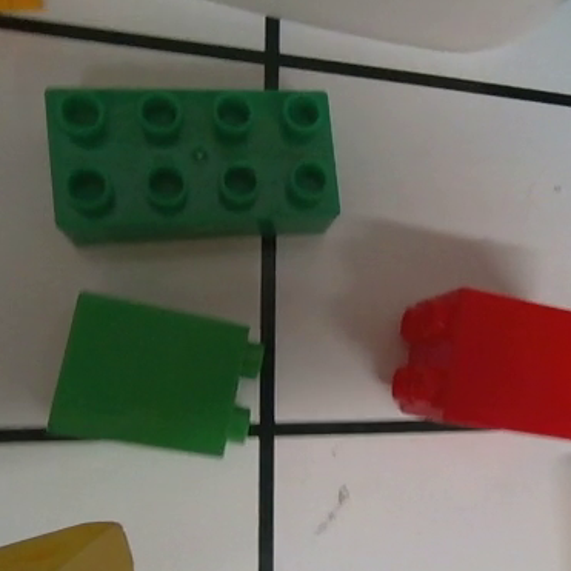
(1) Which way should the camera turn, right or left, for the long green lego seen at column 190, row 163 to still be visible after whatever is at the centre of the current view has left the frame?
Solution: left
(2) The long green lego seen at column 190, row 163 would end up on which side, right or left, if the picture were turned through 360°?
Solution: left
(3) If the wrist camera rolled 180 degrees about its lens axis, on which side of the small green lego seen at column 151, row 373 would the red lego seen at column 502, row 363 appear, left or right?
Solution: left
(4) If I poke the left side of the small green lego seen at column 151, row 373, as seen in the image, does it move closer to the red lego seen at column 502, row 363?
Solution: yes
